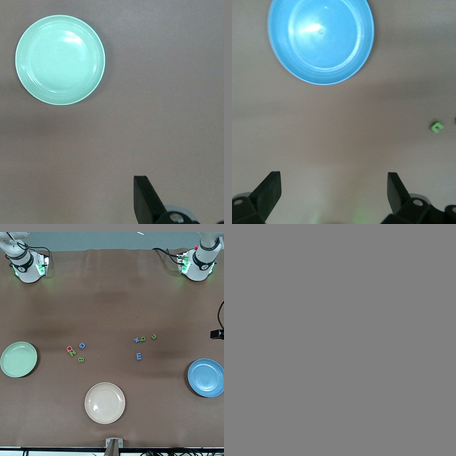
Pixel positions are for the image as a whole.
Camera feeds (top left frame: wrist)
end effector approach offset of the mint plate @ 59,59: 17.1 inches
